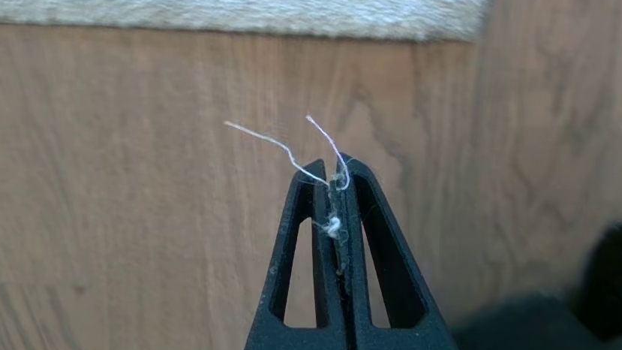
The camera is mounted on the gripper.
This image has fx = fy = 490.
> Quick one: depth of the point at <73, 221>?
48.5 cm
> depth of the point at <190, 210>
48.5 cm
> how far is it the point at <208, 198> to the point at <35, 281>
23.1 cm
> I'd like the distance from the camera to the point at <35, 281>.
52.0 cm
